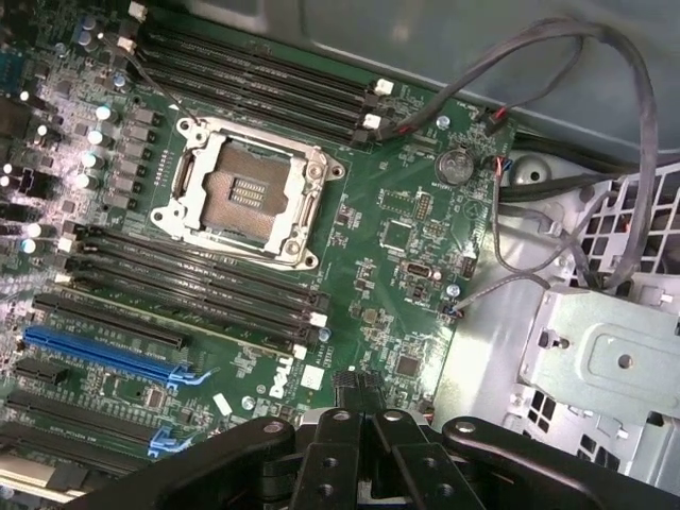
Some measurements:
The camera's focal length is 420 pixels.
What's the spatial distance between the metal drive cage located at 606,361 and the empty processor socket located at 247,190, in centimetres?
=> Going straight from the metal drive cage located at 606,361 to the empty processor socket located at 247,190 covers 20.1 cm.
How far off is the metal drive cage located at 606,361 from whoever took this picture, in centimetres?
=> The metal drive cage located at 606,361 is at a depth of 17.5 cm.
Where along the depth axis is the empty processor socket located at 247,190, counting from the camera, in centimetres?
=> The z-distance from the camera to the empty processor socket located at 247,190 is 24.9 cm.
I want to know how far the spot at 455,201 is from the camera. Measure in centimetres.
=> The spot at 455,201 appears at a camera distance of 25.3 cm.
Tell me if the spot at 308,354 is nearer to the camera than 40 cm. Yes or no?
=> yes
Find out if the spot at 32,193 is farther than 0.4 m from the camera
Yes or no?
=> no
